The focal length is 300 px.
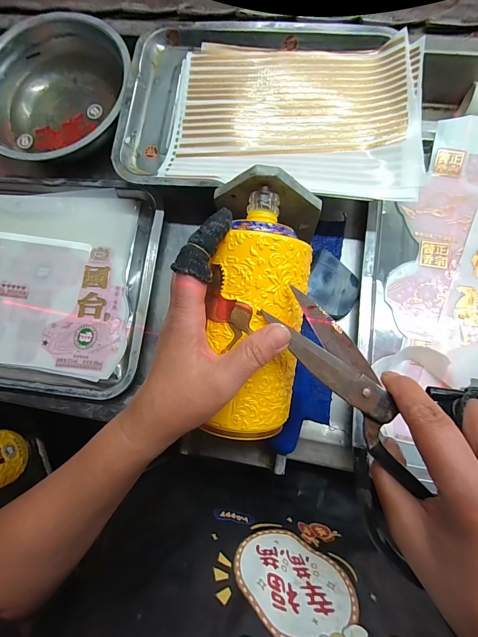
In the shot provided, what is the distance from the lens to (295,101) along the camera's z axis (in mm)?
333

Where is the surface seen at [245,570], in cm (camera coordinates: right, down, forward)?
(0.5, 17.3, 20.9)

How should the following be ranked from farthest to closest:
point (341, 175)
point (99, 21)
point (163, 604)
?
point (99, 21) > point (341, 175) > point (163, 604)

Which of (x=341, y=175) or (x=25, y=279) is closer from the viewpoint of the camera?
(x=341, y=175)

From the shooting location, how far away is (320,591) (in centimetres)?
21.4

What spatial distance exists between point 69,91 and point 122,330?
34.8 cm

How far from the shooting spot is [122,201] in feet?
1.24

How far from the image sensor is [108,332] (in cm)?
35.1

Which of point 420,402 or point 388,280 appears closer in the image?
point 420,402

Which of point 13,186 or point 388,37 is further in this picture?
point 13,186

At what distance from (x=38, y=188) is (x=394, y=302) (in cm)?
45.4

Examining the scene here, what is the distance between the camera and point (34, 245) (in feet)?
1.25

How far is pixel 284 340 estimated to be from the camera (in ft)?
0.66

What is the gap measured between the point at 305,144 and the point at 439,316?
23.2 centimetres

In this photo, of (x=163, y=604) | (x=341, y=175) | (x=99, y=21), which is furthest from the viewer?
(x=99, y=21)

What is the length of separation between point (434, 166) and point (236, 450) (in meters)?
0.39

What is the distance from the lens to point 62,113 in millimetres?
413

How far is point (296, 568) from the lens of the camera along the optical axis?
0.23 meters

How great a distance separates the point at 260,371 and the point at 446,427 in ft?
0.37

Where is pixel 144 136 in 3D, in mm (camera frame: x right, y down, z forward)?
(-106, -206, 344)

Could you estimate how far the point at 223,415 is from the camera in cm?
22.1

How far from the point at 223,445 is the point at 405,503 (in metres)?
0.17

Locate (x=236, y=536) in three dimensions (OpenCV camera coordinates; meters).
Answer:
(-0.002, 0.171, 0.238)
